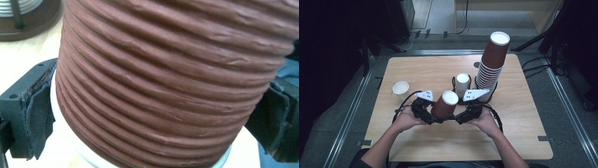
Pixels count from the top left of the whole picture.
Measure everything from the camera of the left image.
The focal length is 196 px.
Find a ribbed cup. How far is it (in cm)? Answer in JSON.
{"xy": [176, 61], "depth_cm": 4.7}
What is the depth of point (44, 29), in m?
0.204
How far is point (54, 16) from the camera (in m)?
0.210
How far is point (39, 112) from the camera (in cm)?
7.5
